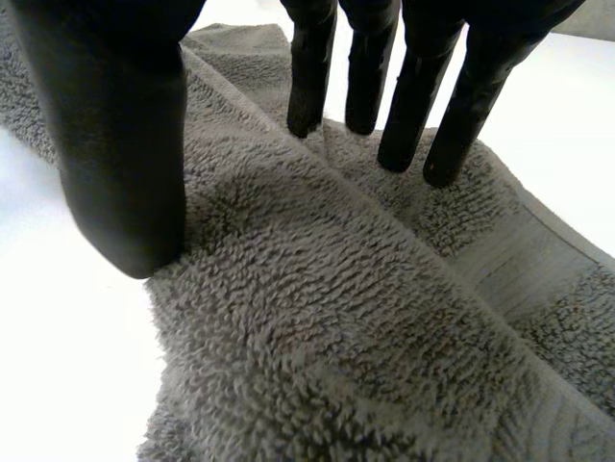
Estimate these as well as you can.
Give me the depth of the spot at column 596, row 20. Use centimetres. 45.0 cm
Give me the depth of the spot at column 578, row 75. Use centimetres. 35.0 cm
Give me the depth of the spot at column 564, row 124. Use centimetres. 29.1 cm
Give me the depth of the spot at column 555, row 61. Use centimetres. 38.1 cm
